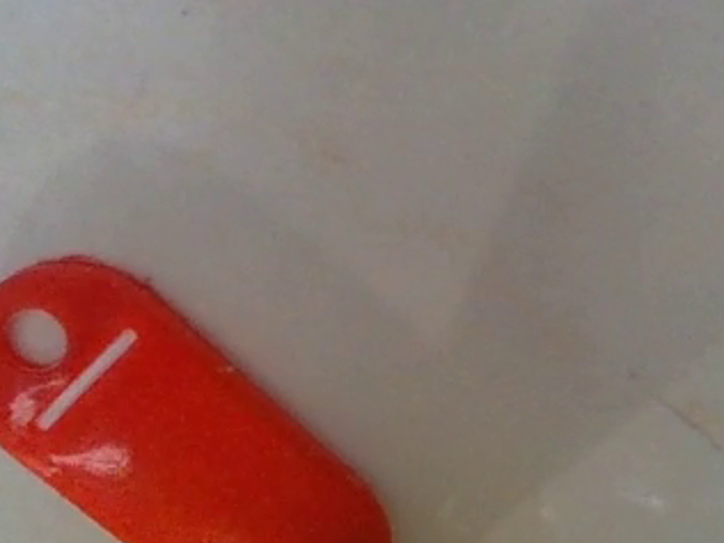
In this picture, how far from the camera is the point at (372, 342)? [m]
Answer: Approximately 0.087 m.
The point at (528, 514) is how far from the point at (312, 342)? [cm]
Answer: Straight line: 3.0 cm.
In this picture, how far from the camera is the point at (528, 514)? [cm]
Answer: Roughly 9.4 cm.
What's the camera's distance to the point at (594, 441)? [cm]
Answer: I'd estimate 9.1 cm.
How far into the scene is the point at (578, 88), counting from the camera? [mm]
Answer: I'd estimate 79 mm.
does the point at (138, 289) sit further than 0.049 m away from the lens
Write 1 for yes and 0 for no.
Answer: 1
